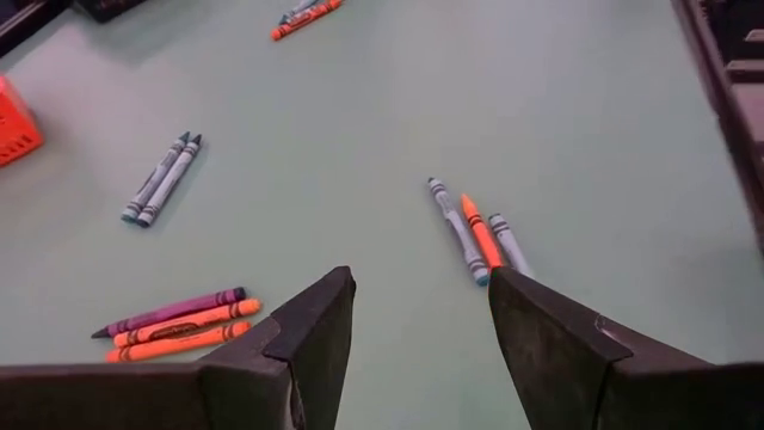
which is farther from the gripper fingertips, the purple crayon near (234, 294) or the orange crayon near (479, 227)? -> The purple crayon.
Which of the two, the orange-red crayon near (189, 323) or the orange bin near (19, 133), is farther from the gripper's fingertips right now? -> The orange bin.
